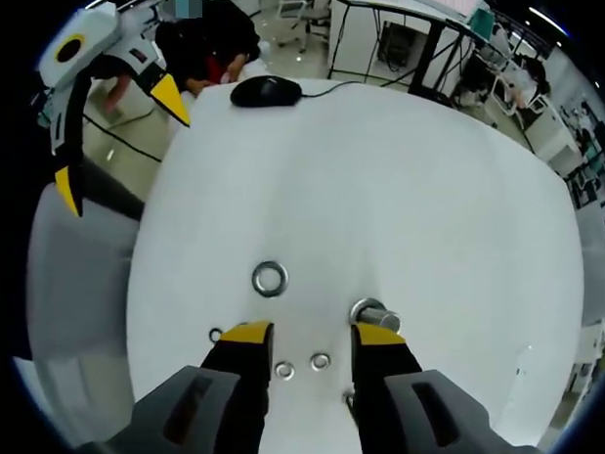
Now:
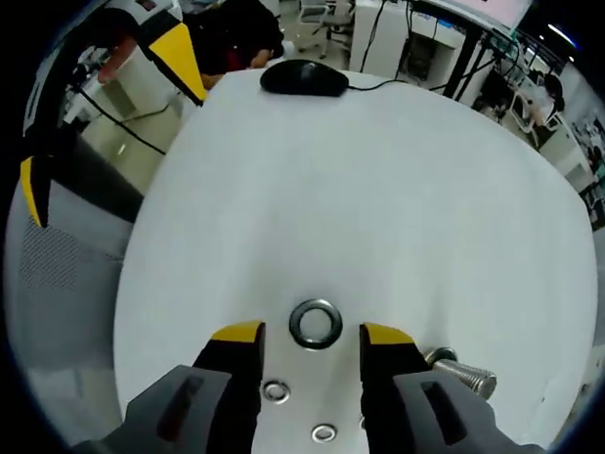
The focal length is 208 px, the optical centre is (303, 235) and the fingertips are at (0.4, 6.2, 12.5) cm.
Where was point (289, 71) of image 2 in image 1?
[253, 88]
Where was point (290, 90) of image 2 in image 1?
[256, 103]
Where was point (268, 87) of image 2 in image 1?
[237, 102]
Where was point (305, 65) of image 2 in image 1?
[265, 82]
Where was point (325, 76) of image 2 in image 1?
[283, 88]
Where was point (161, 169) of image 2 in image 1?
[159, 179]
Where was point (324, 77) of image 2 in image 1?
[282, 89]
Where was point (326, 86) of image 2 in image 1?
[285, 97]
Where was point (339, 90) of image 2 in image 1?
[295, 99]
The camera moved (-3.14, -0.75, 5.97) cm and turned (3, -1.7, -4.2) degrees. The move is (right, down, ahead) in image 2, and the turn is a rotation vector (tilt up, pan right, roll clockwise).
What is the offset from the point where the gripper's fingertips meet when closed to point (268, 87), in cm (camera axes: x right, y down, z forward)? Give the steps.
Same point in image 1: (237, 102)
Lens distortion: large, but it mostly cancels out here
Corrected for the turn = (237, 102) rotated by (-3, 1.7, 4.2) degrees = (255, 114)
Disparity in y = 114 − 87 = 27 px
Pixels from centre = 114 − 235 = -121 px
Depth = (focal length × move down − pixels from centre × move ahead) / disparity = (208 × (-0.75) − (-121) × 5.97) / 27 = (-156 − (-722.37)) / 27 = 566.37 / 27 = 21.0 cm
Right of the camera ≈ -4.4 cm
Down from the camera ≈ -18.6 cm
From the fingertips = (right, down, depth) − fingertips = (-4.4, -18.6, 21.0) − (0.4, 6.2, 12.5) = (-4.8, -24.8, 8.5) cm
Would the fingertips close on that exact spot? no
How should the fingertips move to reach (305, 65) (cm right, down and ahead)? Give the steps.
Same point in image 1: (265, 82)
Lens distortion: too large to triangulate
Estimated depth ≈ 18.2 cm
Right of the camera ≈ 0.3 cm
Down from the camera ≈ -19.9 cm
From the fingertips = (right, down, depth) − fingertips = (0.3, -19.9, 18.2) − (0.4, 6.2, 12.5) = (-0.1, -26.1, 5.7) cm
Would the fingertips close on that exact spot? no
